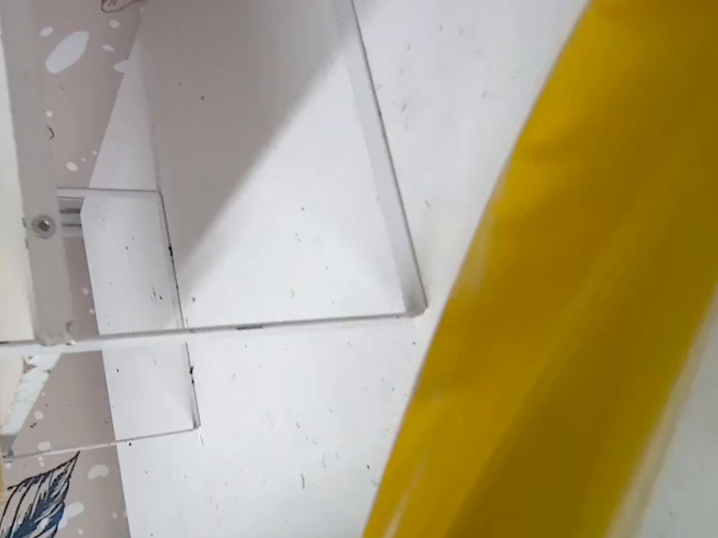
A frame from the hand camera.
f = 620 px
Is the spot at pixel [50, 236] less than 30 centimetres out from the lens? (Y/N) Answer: Y
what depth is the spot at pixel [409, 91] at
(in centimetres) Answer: 28.9 centimetres from the camera.
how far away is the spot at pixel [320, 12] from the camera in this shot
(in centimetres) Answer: That's 34.2 centimetres.
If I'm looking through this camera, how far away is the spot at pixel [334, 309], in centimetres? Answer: Its depth is about 33.4 centimetres.
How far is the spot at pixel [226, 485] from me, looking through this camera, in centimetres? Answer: About 44.9 centimetres from the camera.
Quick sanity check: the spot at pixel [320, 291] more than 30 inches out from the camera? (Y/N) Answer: N
